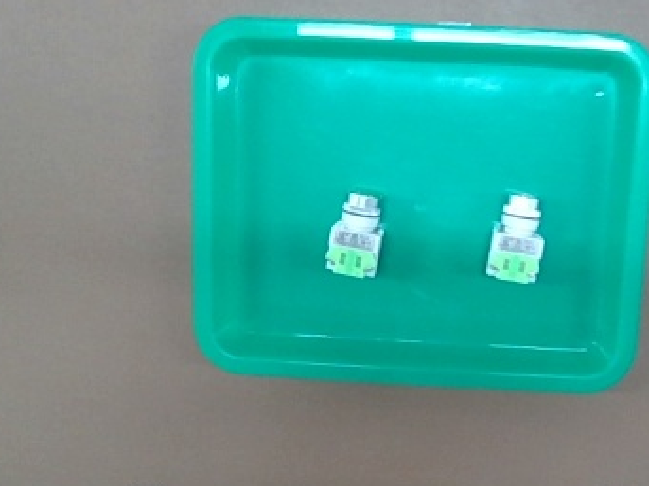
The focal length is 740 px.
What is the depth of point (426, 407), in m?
0.588
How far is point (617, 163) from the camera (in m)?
0.544
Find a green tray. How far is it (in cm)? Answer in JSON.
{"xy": [439, 120], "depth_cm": 54.9}
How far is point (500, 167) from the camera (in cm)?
55.3
